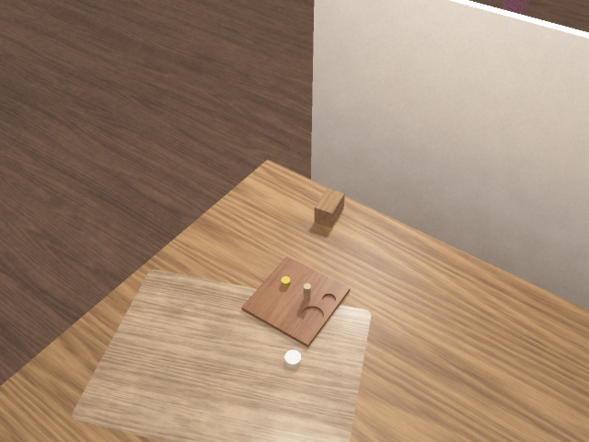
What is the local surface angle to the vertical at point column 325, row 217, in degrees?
0 deg
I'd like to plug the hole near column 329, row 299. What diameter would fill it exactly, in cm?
3 cm
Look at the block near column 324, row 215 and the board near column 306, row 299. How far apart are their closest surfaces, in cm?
12 cm
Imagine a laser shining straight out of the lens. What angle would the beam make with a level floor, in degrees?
46 deg
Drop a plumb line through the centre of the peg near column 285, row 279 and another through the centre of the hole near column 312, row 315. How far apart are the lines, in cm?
9 cm
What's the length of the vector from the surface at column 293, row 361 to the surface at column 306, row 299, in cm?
13 cm
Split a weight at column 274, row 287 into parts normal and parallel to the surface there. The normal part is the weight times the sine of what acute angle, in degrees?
90 deg
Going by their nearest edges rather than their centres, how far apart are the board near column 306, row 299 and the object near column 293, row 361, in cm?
2 cm
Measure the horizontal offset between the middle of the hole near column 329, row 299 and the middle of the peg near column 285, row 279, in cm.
9 cm
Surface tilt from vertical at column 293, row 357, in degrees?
89 deg
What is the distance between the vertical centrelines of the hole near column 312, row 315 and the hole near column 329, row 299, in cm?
5 cm
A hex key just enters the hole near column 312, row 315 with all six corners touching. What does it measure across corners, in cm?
4 cm
